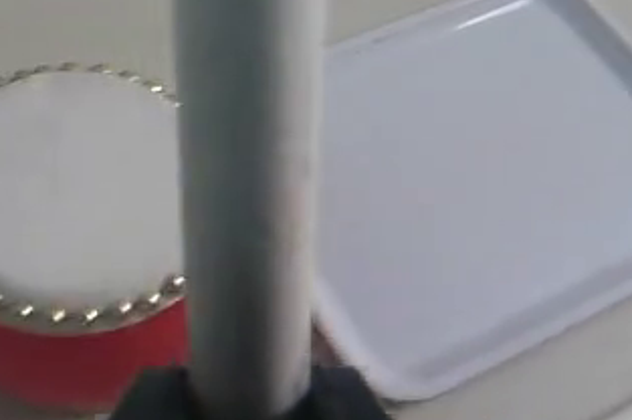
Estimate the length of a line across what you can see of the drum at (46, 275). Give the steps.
Actual size ~ 13.7 cm
Endpoints: (37, 68), (52, 405)
Size in the image = sqrt((52 - 37)**2 + (405 - 68)**2) = 337 px
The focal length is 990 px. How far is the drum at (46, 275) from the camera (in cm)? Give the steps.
Distance = focal length * actual size / size in the image = 990 * 13.7 / 337 = 40.2 cm
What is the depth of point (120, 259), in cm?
36.5
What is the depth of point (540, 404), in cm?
46.2
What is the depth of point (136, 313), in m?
0.363
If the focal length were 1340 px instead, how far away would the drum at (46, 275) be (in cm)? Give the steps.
Distance = focal length * actual size / size in the image = 1340 * 13.7 / 337 = 54.5 cm
